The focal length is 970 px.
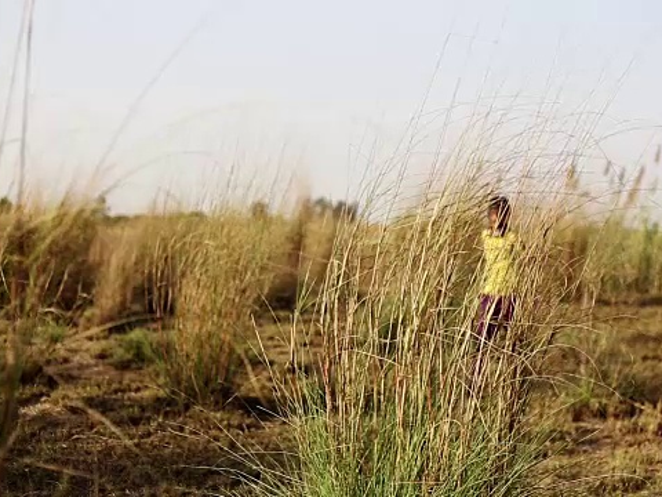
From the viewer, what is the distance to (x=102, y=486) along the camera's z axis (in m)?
4.01

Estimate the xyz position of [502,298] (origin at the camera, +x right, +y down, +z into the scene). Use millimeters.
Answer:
(531, 156, 2994)

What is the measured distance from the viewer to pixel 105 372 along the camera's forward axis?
249 inches

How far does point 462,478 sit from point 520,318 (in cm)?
50

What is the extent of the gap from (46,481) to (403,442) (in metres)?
1.86

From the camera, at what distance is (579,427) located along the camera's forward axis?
5.22 m

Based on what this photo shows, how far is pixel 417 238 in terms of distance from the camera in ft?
9.45

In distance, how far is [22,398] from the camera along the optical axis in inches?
199

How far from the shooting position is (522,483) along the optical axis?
9.75 ft

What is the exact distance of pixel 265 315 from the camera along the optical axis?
8.23m

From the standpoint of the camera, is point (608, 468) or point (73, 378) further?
point (73, 378)

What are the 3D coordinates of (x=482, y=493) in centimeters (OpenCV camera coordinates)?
(44, 71, 283)

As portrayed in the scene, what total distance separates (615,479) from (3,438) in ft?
9.32

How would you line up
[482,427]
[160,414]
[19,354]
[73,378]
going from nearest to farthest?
[19,354]
[482,427]
[160,414]
[73,378]

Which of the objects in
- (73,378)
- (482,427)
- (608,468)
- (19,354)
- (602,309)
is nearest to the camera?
(19,354)

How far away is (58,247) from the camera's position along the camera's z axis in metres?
2.82

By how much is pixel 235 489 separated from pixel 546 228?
1.75 meters

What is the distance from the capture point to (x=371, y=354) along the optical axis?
2.76 meters

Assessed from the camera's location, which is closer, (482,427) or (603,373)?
(482,427)

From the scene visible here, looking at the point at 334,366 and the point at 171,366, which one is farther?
the point at 171,366

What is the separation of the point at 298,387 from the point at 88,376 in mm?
3440

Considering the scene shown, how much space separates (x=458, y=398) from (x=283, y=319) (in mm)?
5843

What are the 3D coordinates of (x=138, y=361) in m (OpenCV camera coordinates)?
(-1.29, 0.75, 6.53)
